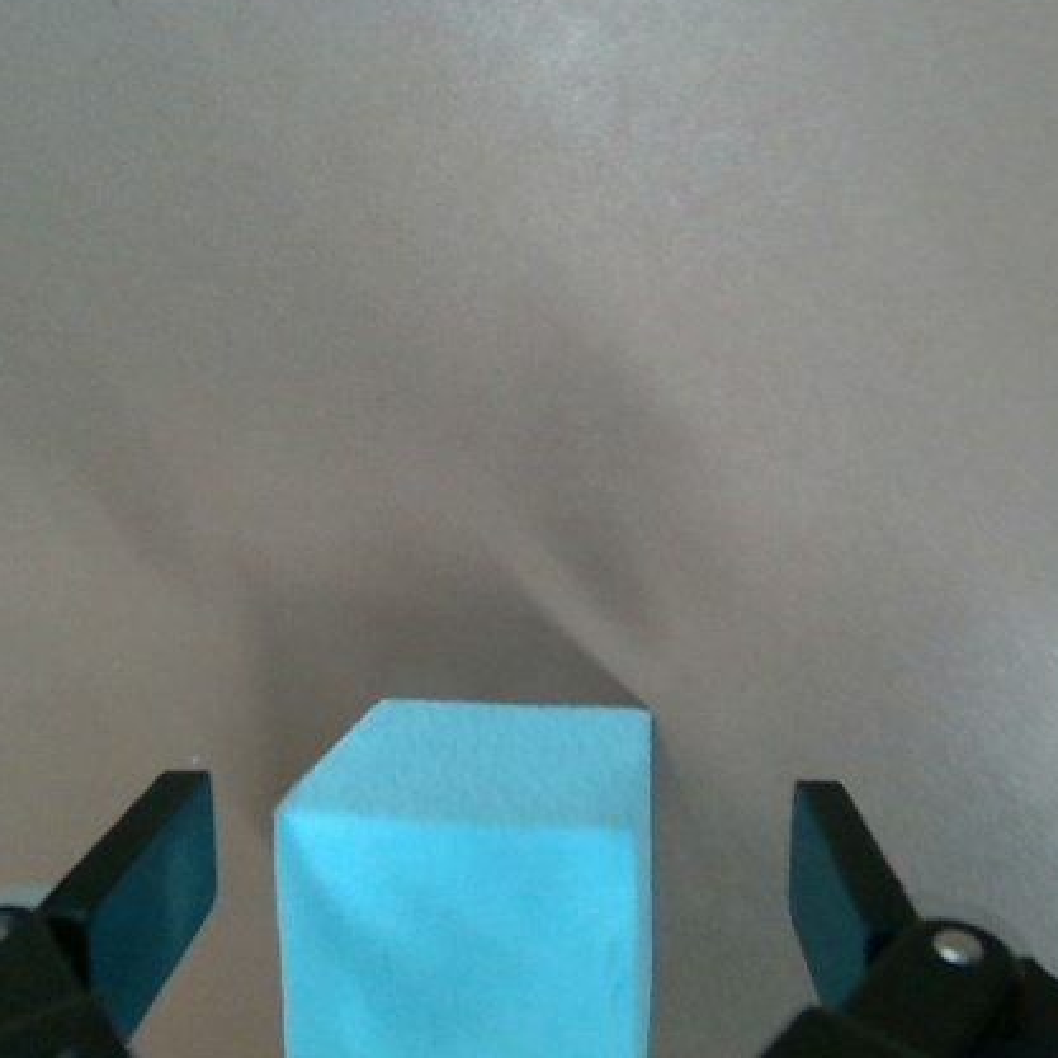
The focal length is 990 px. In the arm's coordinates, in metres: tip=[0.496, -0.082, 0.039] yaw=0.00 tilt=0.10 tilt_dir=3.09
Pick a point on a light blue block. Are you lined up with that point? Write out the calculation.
Light blue block: at (465, 843)
Going straight down, the gripper lands at: (504, 831)
Offset right in the picture ≈ -0.004 m
Offset up in the picture ≈ 0.003 m
Picture right, in the arm's axes = (cos(yaw), sin(yaw)) = (cos(0.00), sin(0.00)) = (1.000, 0.000)
Picture up, in the arm's axes = (-sin(yaw), cos(yaw)) = (0.000, 1.000)
Move = offset right × picture right + offset up × picture up = -0.004 × (1.000, 0.000) + 0.003 × (0.000, 1.000) = (-0.004, 0.003) m
Goal = tip + move = (0.496, -0.082) + (-0.004, 0.003) = (0.492, -0.079) m
Distance to move = √((-0.004)² + 0.003²) = 0.005 m
Lined up (within 0.02 m)? 0.005 < 0.02, so yes
